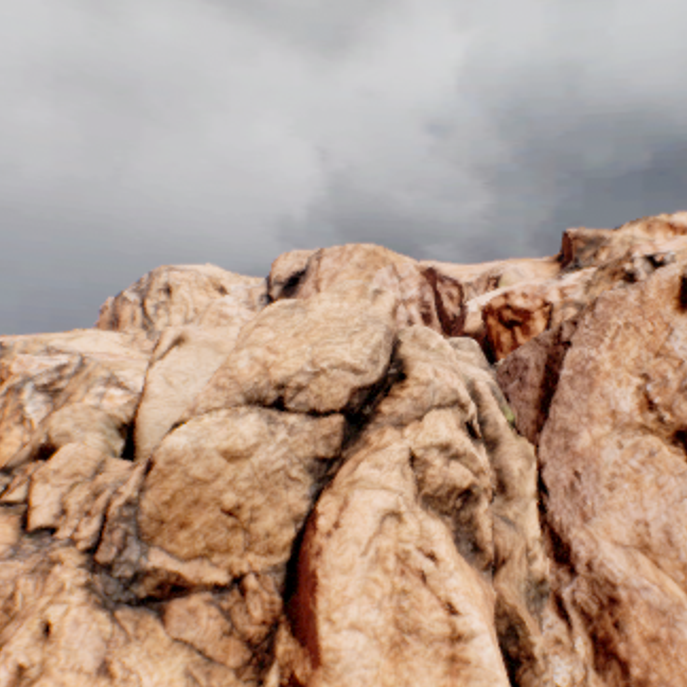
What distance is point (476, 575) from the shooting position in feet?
22.8

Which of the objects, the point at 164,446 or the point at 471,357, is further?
the point at 471,357

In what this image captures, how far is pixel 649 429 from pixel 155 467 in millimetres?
6396

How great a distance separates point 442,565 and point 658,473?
11.4ft

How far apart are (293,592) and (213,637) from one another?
47.0 inches

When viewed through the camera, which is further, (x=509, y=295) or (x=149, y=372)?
(x=509, y=295)

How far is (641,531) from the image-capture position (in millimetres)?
7952

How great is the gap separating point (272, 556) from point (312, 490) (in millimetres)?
877

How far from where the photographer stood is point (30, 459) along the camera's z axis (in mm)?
13723

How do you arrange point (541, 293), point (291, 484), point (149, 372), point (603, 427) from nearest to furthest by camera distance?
point (291, 484)
point (603, 427)
point (149, 372)
point (541, 293)

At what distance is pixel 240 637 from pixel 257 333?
12.6 feet

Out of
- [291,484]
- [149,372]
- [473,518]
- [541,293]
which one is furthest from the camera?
[541,293]

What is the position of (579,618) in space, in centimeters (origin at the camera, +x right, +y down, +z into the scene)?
(293, 340, 796)

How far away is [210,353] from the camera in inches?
499

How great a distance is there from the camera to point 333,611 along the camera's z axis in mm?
6789

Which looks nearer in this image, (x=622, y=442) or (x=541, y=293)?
(x=622, y=442)

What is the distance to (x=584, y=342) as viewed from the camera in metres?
9.73

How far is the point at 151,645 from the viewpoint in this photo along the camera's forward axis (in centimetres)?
803

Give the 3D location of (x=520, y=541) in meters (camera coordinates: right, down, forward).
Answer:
(2.27, 2.52, 8.28)

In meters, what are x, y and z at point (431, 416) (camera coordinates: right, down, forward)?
(1.09, 0.88, 7.99)

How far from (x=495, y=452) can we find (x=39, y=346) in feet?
221

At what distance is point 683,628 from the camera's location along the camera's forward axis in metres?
7.05

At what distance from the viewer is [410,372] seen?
8618 millimetres
